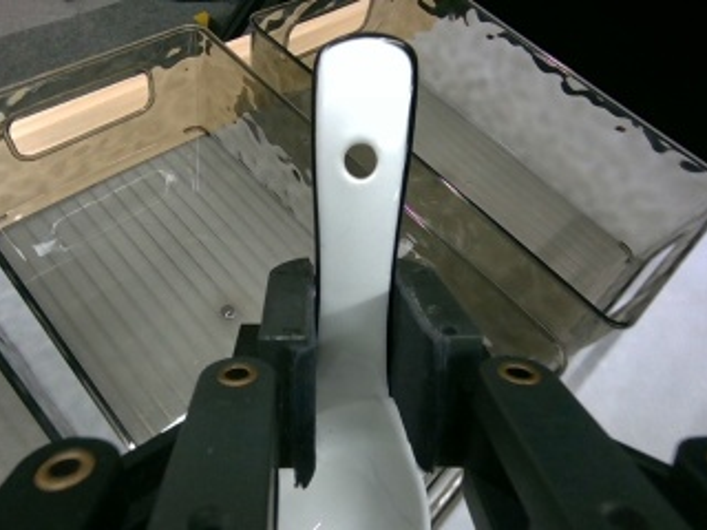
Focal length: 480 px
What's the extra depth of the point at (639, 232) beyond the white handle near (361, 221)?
25.8 cm
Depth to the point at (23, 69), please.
113.5 cm
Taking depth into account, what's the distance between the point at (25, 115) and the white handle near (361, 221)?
23.0 cm
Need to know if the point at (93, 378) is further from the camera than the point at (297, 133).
no
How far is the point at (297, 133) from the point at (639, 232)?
24.6 cm
